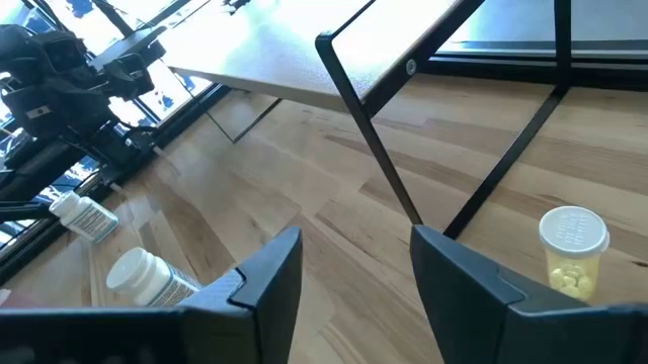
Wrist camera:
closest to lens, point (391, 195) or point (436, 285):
Point (436, 285)
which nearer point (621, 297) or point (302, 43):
Point (621, 297)
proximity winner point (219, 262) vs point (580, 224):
Point (580, 224)
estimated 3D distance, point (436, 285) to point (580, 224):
11.9 cm
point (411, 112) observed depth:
38.2 cm
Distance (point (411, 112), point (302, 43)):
17.9 cm
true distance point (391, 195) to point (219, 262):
20.3 cm
